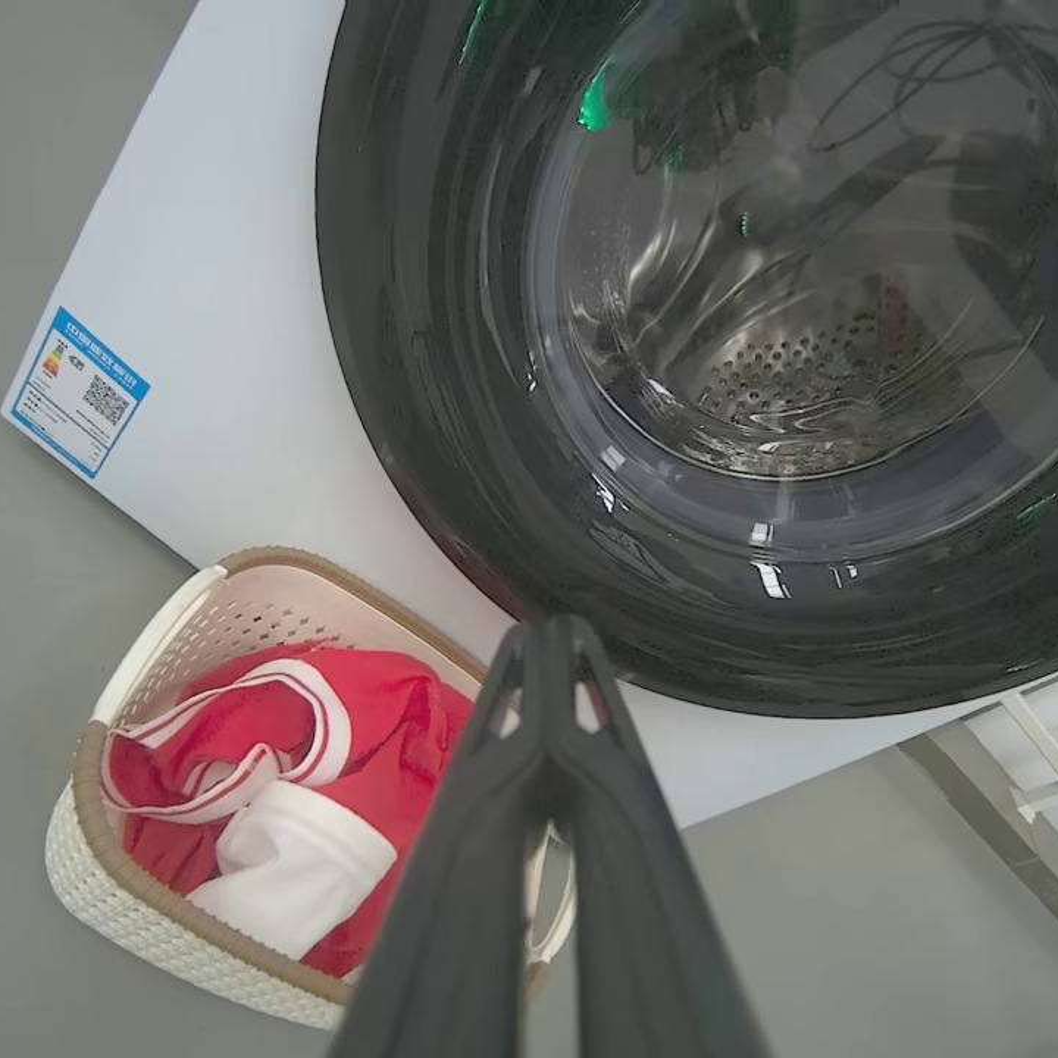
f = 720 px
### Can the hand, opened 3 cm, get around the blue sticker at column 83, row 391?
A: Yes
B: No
B: No

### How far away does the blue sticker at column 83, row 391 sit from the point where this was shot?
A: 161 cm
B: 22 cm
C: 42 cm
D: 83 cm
C: 42 cm

